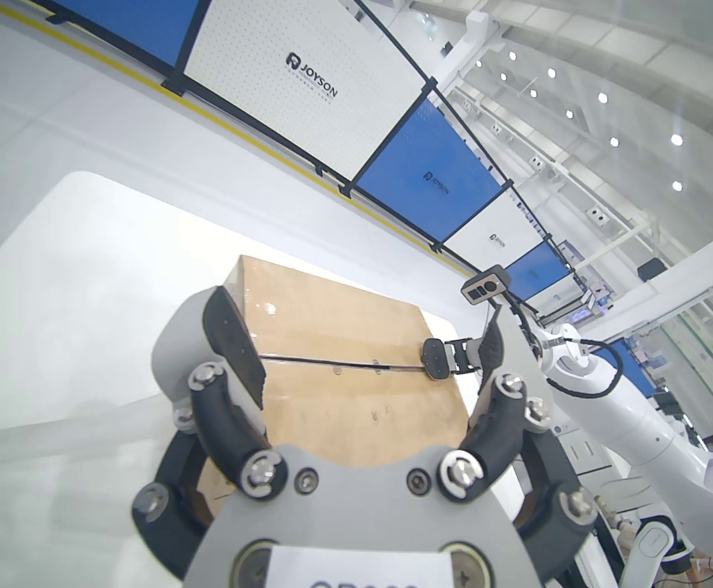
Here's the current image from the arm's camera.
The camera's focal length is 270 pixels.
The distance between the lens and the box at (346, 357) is 0.3 metres.
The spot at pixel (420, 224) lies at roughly 3.1 metres from the camera.
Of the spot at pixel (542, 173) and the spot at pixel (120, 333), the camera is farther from the spot at pixel (542, 173).
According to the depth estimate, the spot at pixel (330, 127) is 2.1 metres from the camera.
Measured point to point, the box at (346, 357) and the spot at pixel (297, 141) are 2.3 metres apart.
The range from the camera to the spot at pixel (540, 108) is 4.9 metres.
